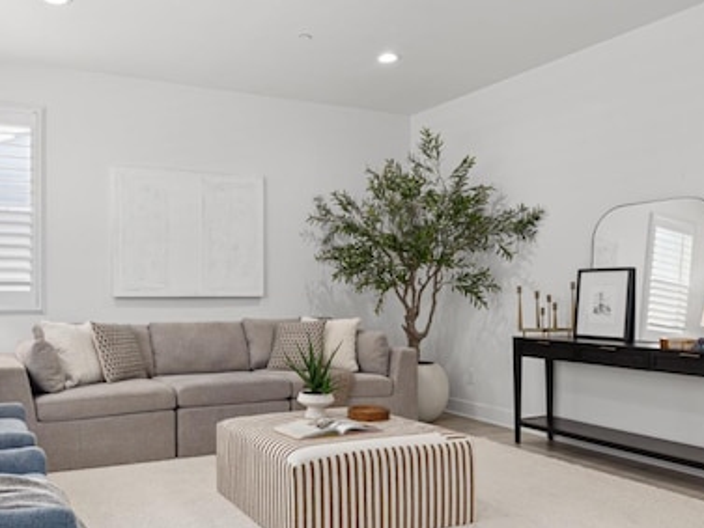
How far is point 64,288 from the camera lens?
4.77m

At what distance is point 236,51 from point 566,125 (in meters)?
2.39

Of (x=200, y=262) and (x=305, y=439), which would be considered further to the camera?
(x=200, y=262)

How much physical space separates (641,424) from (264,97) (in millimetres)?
3744

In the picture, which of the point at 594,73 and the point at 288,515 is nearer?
the point at 288,515

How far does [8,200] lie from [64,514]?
144 inches

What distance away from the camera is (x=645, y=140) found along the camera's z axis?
15.2 ft

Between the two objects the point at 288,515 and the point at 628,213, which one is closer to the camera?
the point at 288,515

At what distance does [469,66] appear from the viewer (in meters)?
5.22

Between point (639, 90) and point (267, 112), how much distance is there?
2.77 meters

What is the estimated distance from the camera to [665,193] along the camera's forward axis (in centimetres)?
450

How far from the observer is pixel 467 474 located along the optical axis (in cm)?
305

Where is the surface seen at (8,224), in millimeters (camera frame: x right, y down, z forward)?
(-2469, -290, 4589)

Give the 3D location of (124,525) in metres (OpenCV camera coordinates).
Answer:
(-1.02, 1.18, 2.88)

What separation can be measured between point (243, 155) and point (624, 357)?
10.6ft

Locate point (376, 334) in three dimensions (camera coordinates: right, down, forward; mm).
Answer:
(170, 537, 5128)

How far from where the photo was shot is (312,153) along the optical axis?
6012 mm

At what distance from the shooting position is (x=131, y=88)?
16.8ft

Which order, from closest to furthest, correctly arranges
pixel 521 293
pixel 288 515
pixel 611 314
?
pixel 288 515, pixel 611 314, pixel 521 293

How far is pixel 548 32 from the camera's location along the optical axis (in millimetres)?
4634

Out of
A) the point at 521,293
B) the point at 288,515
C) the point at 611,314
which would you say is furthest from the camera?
the point at 521,293

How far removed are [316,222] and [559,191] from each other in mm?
1971

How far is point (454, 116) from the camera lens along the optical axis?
6.08 metres
